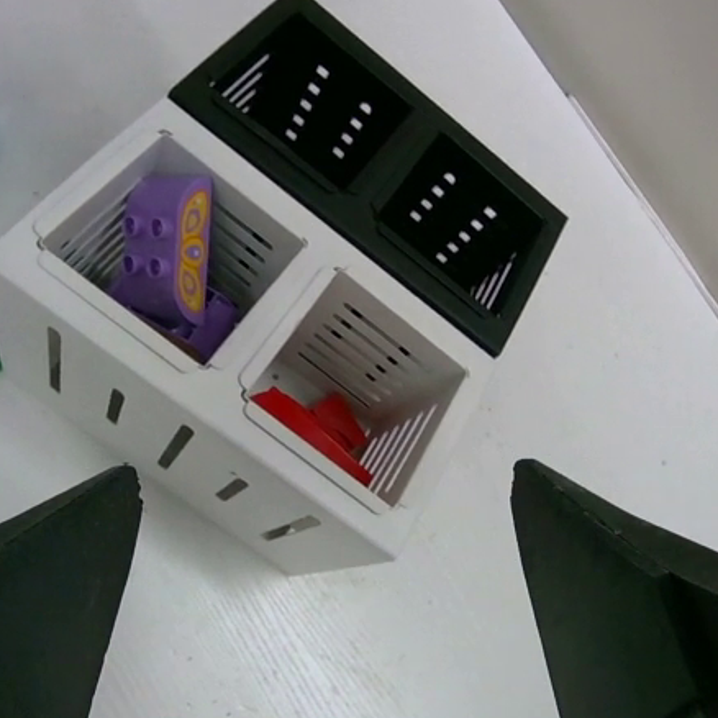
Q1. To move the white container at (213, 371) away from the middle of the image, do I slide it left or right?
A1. left

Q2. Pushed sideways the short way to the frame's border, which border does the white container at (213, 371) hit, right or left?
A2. left

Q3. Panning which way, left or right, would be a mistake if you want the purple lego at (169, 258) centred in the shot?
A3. right

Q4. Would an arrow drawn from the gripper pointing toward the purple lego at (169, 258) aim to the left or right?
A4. left

